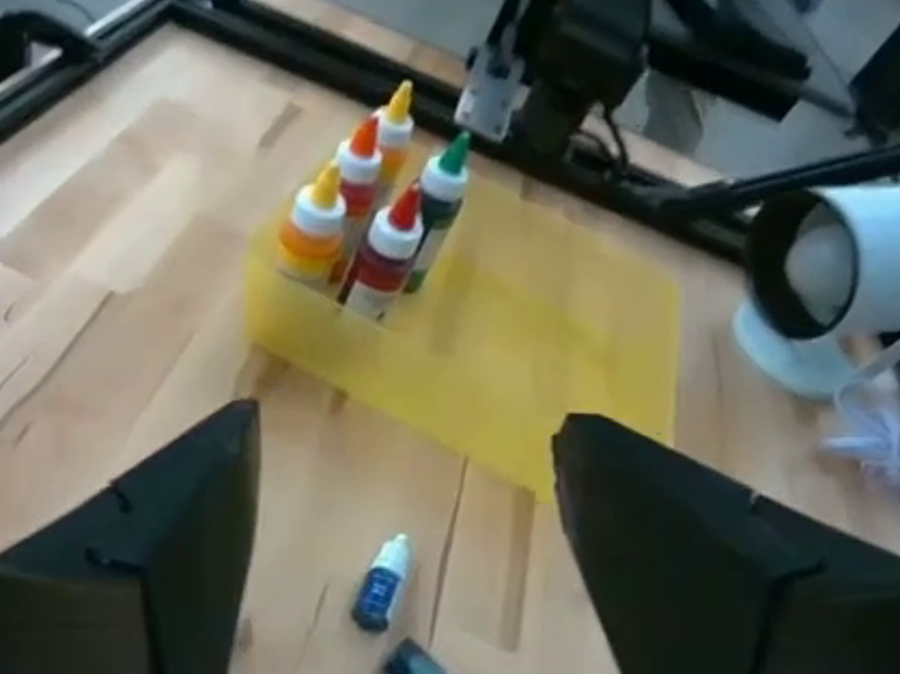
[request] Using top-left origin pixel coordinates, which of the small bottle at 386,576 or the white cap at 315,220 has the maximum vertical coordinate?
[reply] The small bottle.
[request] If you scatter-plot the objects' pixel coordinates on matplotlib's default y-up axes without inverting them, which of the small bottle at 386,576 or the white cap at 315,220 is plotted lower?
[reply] The white cap.
